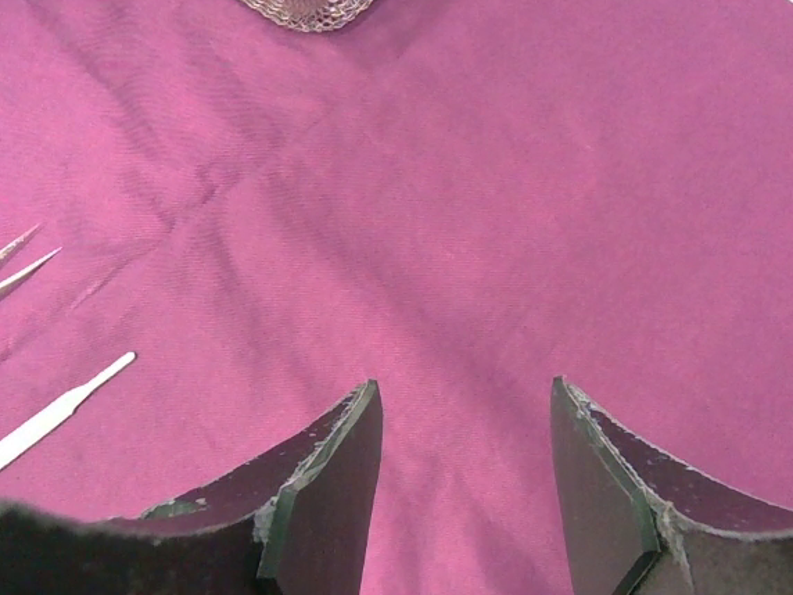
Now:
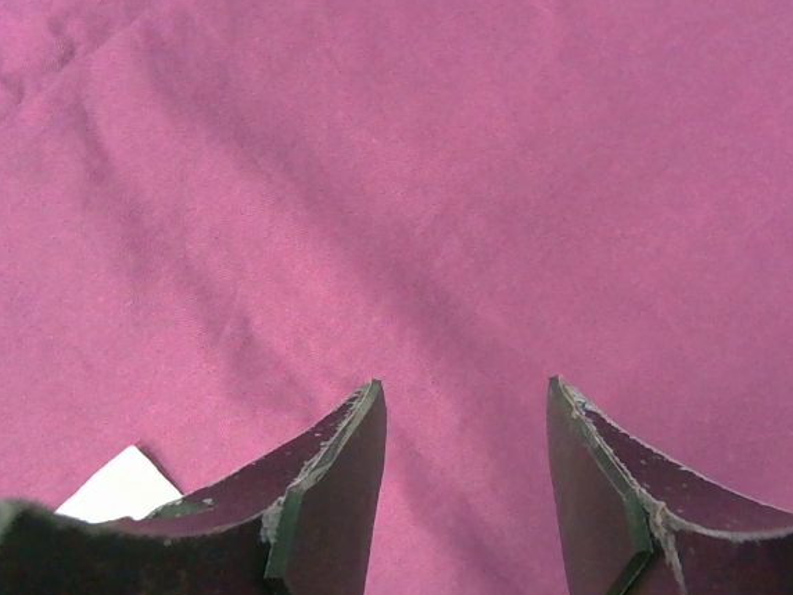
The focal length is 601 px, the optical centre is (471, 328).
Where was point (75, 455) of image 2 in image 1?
hidden
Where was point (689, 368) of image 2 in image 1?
[728, 444]
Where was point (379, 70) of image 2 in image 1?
[452, 198]
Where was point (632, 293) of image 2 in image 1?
[673, 378]
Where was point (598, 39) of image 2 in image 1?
[632, 168]
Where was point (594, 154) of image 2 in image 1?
[633, 261]
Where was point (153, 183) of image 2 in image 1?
[270, 292]
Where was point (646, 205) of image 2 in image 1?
[681, 303]
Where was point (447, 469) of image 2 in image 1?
[514, 535]
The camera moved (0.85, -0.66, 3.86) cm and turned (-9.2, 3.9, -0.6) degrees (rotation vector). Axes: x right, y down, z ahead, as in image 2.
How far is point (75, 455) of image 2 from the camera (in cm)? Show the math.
In image 1: hidden, so can't triangulate
Depth by eye ≈ 20.7 cm
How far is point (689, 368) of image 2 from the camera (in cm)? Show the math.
In image 1: (728, 444)
Lens distortion: small
Without the rotation = (728, 444) rotated by (9.2, -3.9, 0.6) degrees = (676, 347)
Parallax in y = 347 - 368 = -21 px
Pixels from centre = 347 - 328 = 19 px
Depth = (focal length · move down - pixels from centre · move ahead) / parallax = (601 · (-0.66) - 19 · 3.86) / (-21) = (-396.66 - 73.34) / (-21) = -470 / (-21) = 22.4 cm
